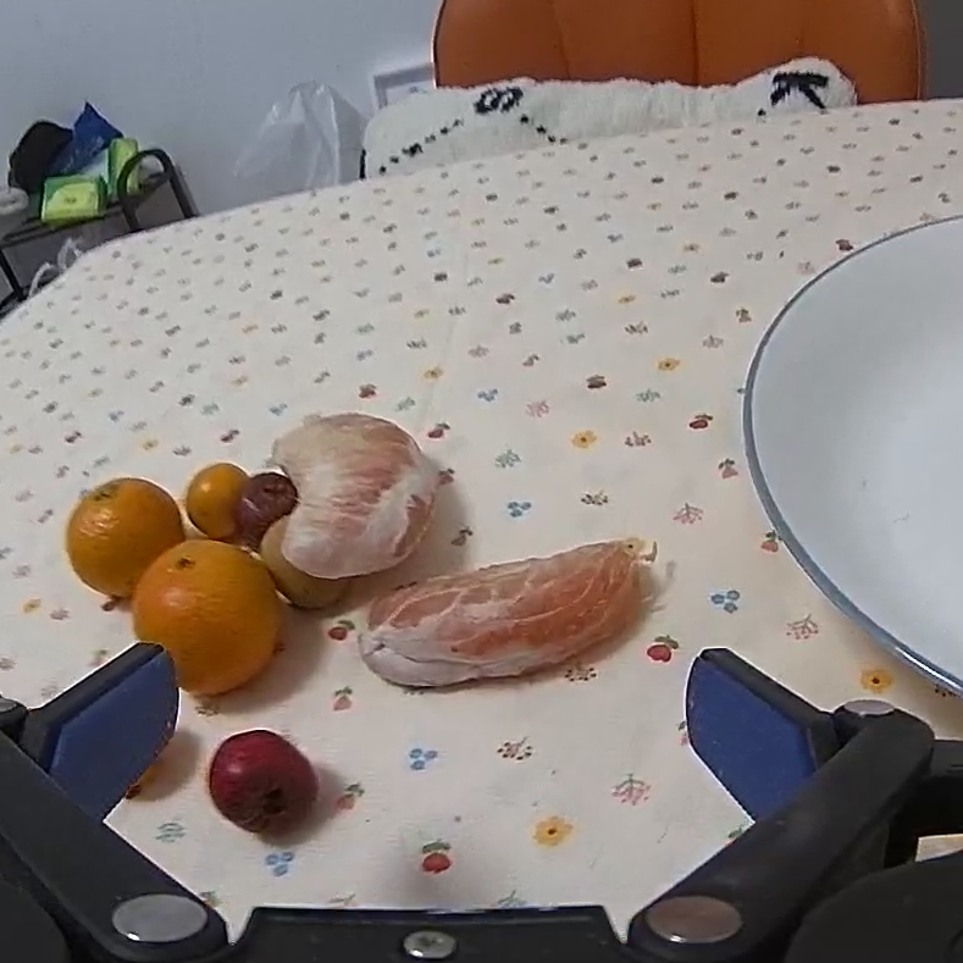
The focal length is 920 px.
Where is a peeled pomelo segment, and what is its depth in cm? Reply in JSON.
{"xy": [521, 615], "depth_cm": 20.8}
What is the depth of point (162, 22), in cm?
170.5
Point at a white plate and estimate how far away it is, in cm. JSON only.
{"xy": [962, 374], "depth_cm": 23.9}
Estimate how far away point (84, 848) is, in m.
0.064
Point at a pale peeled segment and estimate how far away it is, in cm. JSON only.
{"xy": [365, 483], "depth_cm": 24.9}
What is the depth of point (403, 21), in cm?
162.5
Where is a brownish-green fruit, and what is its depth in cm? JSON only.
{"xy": [311, 593], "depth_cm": 24.8}
